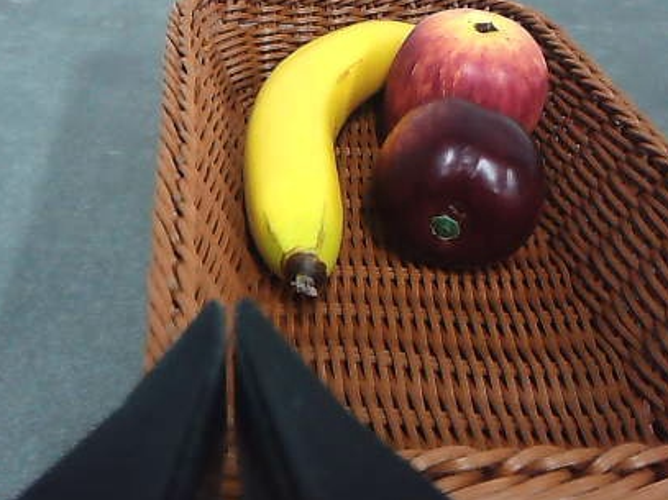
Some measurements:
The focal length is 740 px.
Input: If you swept your gaze across the photo from one side edge to the other, which edge, left or right, should you start from to reach the red apple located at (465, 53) as late as possible?
Output: left
Input: With y pointing up, when moving the mouse from the red apple to the dark maroon fruit located at (460, 187), is the vertical offset negative or positive?
Output: negative
Input: Which appears later when sweeping across the photo from left to right, the dark maroon fruit located at (460, 187) or the banana?
Output: the dark maroon fruit
Input: From the camera's view, to catch the dark maroon fruit located at (460, 187) before it topples sideways into the banana, put the support on its right or left side?
Output: left
